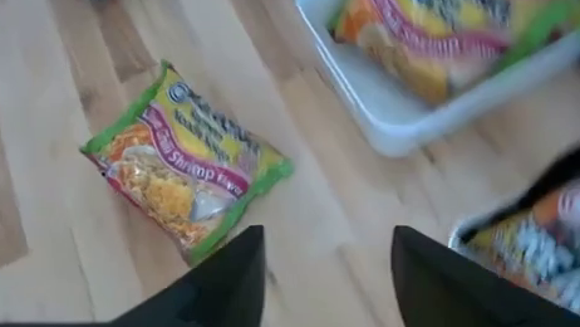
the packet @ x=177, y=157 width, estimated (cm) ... 9.6
